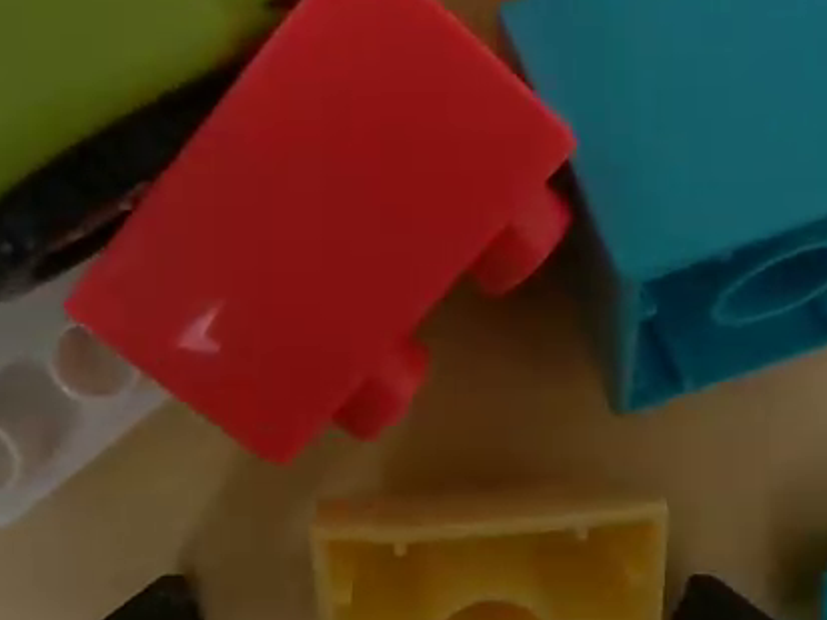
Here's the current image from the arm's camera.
A gripper closing on the red block at 335,201 needs an opening of about 0.019 m.
The red block at 335,201 is at a depth of 0.052 m.
The span of the red block at 335,201 along its longest direction is 0.032 m.
Seen from the camera, the teal block at 763,91 lies at a depth of 0.058 m.
